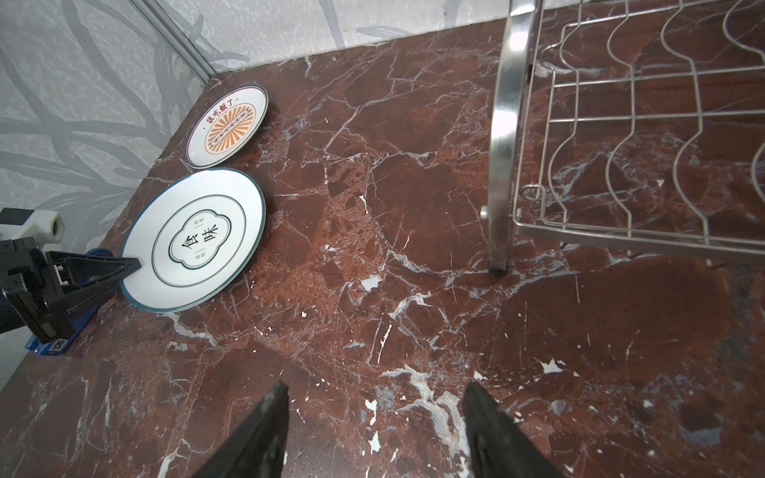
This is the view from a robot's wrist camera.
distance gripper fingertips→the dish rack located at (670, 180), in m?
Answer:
0.28
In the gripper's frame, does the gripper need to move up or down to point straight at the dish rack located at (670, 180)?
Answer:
up
